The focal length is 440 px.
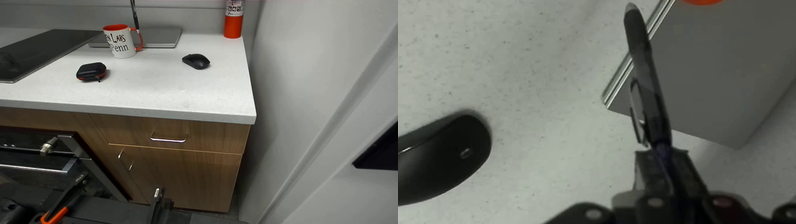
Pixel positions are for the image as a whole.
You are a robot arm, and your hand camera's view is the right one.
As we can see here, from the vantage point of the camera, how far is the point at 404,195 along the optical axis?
0.354m

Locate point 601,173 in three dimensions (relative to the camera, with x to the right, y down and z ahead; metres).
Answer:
(0.005, 0.069, 0.493)

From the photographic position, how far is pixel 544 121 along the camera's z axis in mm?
412

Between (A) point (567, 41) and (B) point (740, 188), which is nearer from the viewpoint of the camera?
(A) point (567, 41)

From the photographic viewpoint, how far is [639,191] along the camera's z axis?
0.149 m

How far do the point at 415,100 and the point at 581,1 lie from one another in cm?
15.3

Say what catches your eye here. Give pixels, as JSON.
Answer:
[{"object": "slim dark pen", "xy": [648, 69]}]

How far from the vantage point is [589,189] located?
0.499 m

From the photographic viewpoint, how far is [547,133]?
42.1cm

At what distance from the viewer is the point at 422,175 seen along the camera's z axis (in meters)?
0.352

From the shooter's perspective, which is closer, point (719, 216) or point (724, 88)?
point (719, 216)

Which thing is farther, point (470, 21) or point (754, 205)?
point (754, 205)

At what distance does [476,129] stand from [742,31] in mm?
268

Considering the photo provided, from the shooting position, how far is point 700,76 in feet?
1.465

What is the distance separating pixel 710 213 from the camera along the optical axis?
12.3 cm

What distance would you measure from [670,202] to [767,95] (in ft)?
1.401

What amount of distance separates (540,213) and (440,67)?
21.7 cm

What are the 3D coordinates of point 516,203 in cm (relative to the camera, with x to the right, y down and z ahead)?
(-8.4, 9.7, 45.8)
